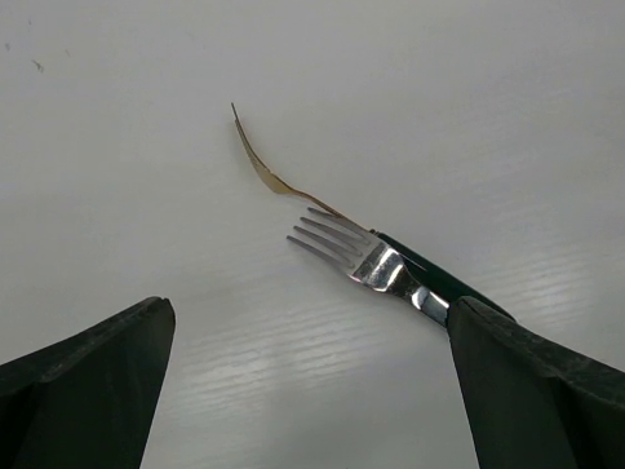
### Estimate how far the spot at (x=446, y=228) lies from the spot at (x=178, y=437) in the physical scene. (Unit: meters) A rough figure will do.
About 0.17 meters

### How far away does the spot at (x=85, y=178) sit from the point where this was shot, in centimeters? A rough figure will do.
About 29 centimeters

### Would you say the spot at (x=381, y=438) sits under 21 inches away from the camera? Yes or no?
Yes

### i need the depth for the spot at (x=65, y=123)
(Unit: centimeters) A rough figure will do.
About 30 centimeters

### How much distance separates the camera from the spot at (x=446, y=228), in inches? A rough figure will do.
About 10 inches

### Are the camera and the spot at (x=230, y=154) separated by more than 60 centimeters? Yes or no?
No

